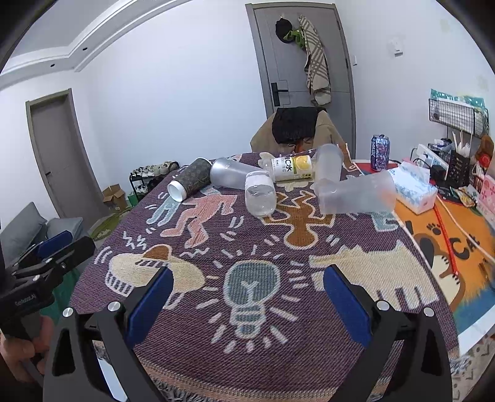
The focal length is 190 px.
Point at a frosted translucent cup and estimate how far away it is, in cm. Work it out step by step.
Location: (230, 177)
Edges: (232, 188), (238, 161)
Apparent span = √((238 - 232)² + (188 - 161)²) = 28 px
Actual span ≈ 7.3 cm
Depth = focal length · actual span / apparent span = 190 · 7.3 / 28 = 49.5 cm
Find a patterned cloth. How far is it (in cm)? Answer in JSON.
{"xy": [266, 247], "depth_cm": 31.2}
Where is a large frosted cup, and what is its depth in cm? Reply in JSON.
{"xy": [356, 192], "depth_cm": 31.8}
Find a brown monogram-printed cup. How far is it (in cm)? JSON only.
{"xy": [189, 182], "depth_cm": 50.3}
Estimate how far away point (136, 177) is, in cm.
192.7
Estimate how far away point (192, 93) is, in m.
1.591
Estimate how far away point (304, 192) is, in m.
0.444
